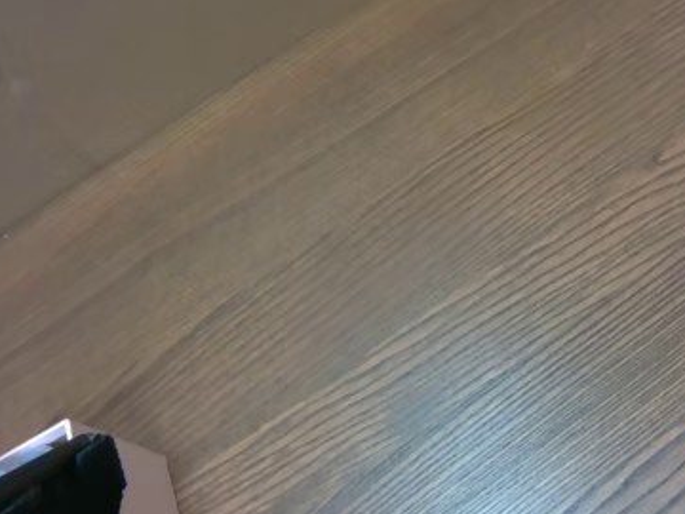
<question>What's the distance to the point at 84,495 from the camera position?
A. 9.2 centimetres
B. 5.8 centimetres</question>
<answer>A.</answer>
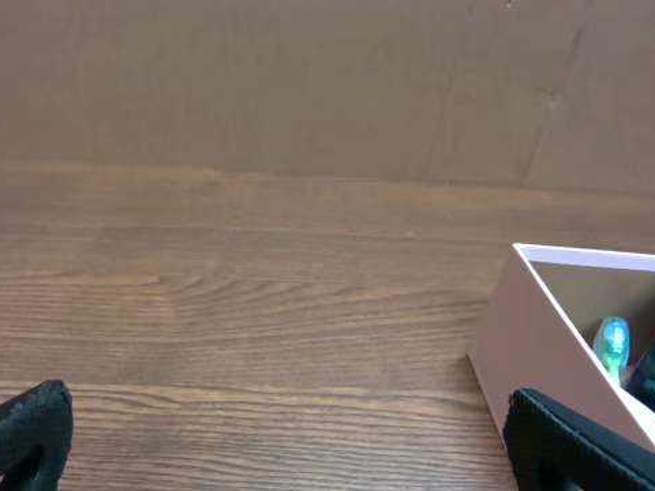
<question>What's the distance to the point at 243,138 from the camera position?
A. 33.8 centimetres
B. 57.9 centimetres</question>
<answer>B.</answer>
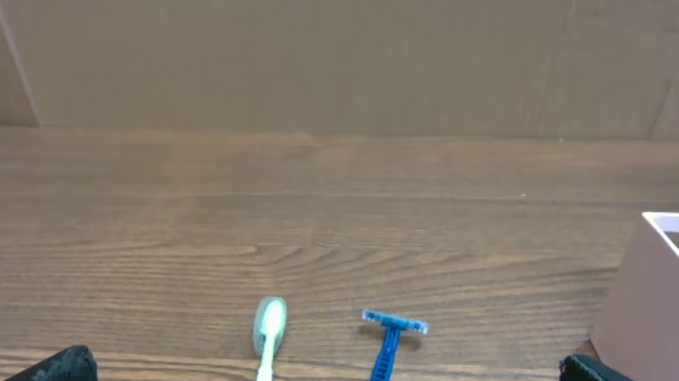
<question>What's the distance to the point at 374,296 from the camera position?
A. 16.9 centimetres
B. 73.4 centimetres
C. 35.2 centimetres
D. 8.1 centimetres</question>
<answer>C.</answer>
